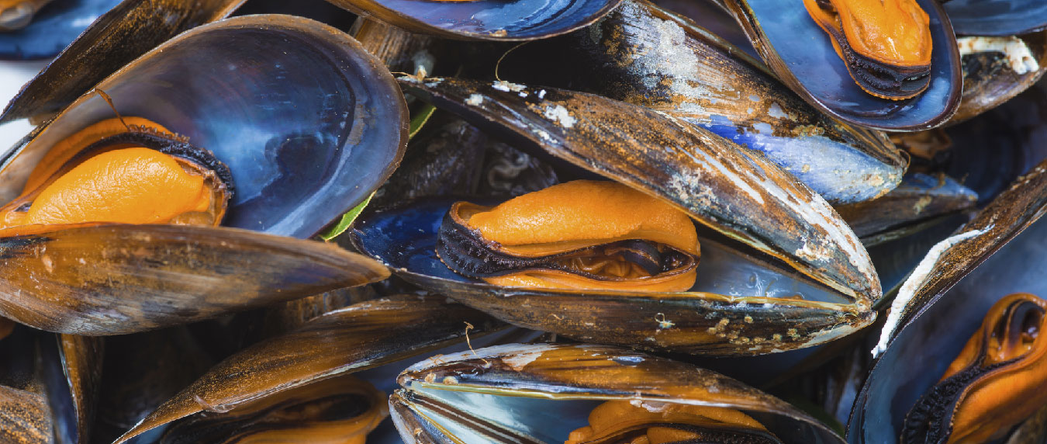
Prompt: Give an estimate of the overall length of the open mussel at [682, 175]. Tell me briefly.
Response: 2.3in or so.

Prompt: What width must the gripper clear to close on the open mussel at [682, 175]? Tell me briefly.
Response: Close to 1.0in.

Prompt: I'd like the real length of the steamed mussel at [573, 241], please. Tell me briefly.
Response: Around 1.3in, longest side.

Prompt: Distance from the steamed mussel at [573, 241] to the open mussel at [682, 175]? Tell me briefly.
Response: It's about 0.7in.

